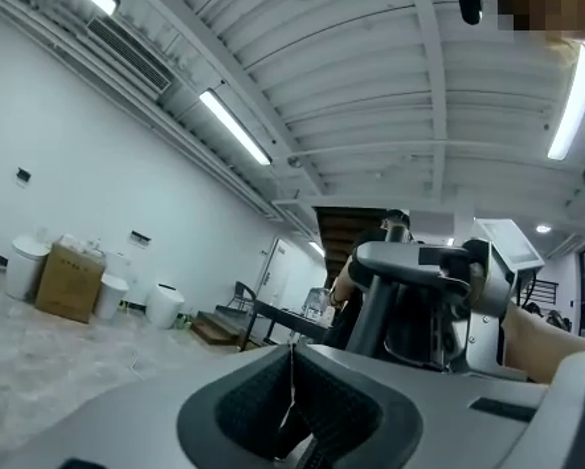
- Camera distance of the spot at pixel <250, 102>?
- 6.2 feet
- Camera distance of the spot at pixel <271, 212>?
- 13.4 feet
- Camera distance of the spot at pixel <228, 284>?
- 12.5 feet
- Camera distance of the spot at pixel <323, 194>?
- 10.5 feet
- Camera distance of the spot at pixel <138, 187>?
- 7.8 feet
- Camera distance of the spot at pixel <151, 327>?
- 7.0 feet
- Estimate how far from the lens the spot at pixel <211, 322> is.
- 10.0 feet
